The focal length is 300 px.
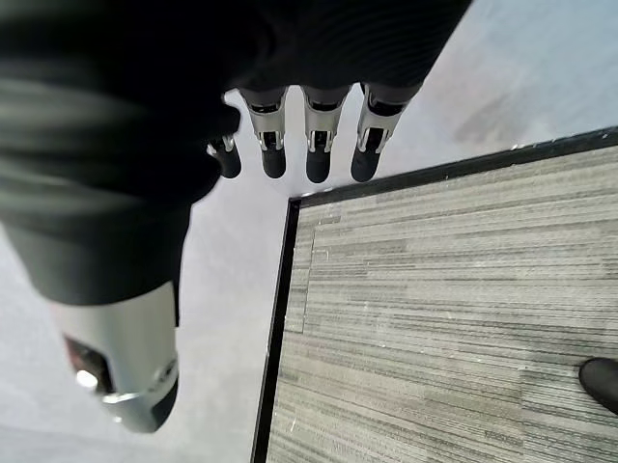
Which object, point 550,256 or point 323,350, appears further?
point 323,350

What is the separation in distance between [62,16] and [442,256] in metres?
0.665

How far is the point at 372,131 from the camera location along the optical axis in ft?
0.468

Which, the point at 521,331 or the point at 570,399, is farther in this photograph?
the point at 521,331

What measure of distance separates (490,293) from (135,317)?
2.022ft

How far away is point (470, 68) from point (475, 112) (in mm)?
90

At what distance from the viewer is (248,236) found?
30.81 inches

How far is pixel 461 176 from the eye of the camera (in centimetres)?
62.5

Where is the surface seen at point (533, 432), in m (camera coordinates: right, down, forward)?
(0.358, 0.281, 0.453)

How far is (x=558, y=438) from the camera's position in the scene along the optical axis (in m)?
0.432

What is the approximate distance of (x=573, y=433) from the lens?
1.386 feet

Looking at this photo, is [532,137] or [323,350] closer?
[532,137]

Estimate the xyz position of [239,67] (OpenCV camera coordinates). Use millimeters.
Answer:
(-11, -36, 62)

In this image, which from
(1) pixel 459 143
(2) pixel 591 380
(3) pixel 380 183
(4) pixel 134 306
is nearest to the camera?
(4) pixel 134 306

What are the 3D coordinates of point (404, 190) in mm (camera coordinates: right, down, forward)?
(256, -128, 712)

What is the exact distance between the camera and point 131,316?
6.2 cm

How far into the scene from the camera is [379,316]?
67.4 centimetres

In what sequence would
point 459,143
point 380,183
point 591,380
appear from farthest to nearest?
point 380,183 → point 459,143 → point 591,380

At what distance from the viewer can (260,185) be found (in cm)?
82.6

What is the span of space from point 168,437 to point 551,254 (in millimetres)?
762

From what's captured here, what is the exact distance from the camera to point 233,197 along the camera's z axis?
756mm

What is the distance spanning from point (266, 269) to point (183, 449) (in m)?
0.430

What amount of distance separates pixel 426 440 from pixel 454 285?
0.933 feet
